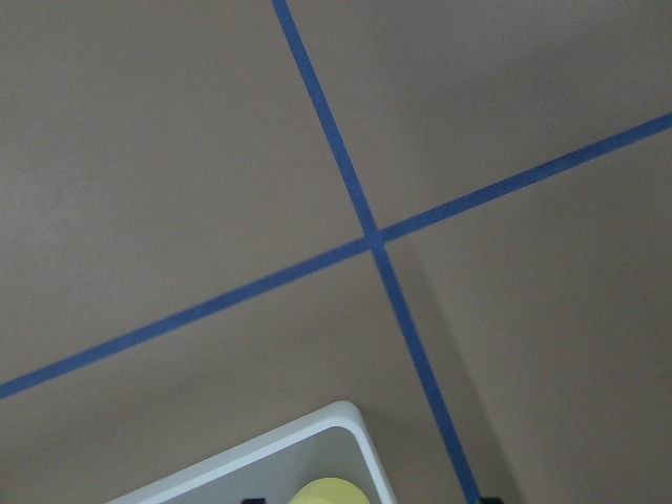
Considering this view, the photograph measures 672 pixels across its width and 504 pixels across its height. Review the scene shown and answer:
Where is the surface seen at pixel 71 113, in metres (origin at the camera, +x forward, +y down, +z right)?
(0.371, -0.108, -0.202)

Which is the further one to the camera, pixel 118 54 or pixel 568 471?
pixel 118 54

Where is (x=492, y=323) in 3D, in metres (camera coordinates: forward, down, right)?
(0.339, 0.048, 0.109)

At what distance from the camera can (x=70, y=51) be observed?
377 millimetres

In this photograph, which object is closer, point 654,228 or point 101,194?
point 654,228

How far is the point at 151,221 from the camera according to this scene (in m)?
0.361

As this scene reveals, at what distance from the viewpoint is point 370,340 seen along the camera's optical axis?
34.4 centimetres

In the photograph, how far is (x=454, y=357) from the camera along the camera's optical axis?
339 mm

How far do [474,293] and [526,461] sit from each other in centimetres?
11.9

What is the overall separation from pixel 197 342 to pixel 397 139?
0.206 m

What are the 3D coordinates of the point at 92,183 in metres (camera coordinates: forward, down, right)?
(0.366, -0.054, -0.183)

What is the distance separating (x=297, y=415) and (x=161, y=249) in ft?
0.509

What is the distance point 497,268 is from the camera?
13.47 inches

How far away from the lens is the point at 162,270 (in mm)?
357

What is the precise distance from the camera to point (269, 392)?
0.346m

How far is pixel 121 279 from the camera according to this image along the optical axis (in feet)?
1.175

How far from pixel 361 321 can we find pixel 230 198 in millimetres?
131

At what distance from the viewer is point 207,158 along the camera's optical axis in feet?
1.186

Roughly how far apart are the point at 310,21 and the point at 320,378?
0.865ft

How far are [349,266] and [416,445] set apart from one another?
13.2cm

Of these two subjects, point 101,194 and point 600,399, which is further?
point 101,194
